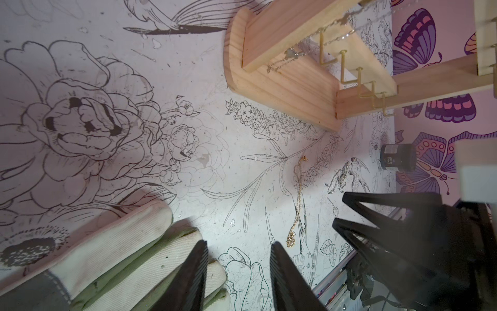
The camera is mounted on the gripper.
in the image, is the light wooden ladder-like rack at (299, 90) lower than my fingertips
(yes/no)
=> No
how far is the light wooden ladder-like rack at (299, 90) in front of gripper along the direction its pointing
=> Around 199 millimeters
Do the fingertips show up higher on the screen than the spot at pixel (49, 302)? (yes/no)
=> Yes
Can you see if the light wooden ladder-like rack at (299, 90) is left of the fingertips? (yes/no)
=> No
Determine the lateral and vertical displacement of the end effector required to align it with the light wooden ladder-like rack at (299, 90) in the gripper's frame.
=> Right: 85 millimeters and up: 50 millimeters
